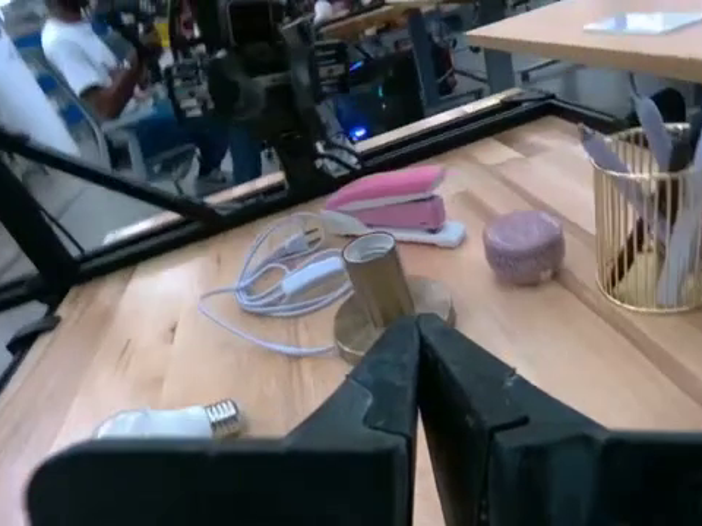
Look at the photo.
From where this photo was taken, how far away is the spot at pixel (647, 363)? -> 10.5 inches.
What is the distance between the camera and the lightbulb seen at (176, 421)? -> 12.1 inches.
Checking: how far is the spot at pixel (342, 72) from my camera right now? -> 20.2 inches.
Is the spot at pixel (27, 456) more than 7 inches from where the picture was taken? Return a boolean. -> True
